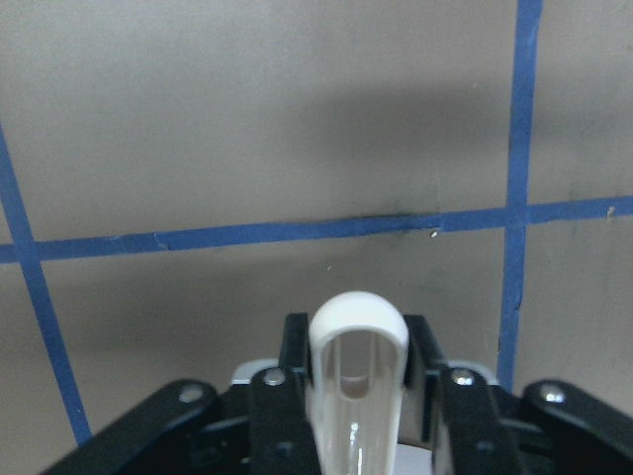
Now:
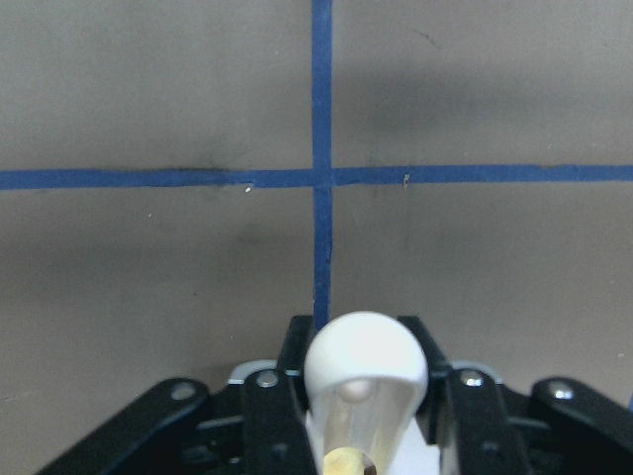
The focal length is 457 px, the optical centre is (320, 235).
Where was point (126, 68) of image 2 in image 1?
[313, 115]
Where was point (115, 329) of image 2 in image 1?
hidden
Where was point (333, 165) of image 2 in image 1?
[529, 202]
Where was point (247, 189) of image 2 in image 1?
[434, 234]
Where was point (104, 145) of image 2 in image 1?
[286, 197]
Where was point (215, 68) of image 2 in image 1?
[406, 107]
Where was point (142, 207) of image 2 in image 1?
[322, 259]
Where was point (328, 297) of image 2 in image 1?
[515, 347]
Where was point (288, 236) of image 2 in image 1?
[474, 282]
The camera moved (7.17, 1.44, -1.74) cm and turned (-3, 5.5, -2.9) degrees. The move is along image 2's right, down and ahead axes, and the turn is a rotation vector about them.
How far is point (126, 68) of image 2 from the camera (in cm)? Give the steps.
Same point in image 1: (313, 115)
Lens distortion: small
With the camera's turn undone = (313, 115) rotated by (3, -5.5, 2.9) degrees = (275, 87)
Disparity in x = 275 - 126 = 149 px
Pixels from centre = 275 - 320 = -45 px
Depth = (focal length * move right - pixels from centre * move ahead) / disparity = (457 * 7.17 - (-45) * (-1.74)) / 149 = (3276.69 - 78.3) / 149 = 3198.39 / 149 = 21.5 cm
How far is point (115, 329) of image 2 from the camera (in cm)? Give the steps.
Same point in image 1: hidden, so can't triangulate
Depth: about 26.2 cm
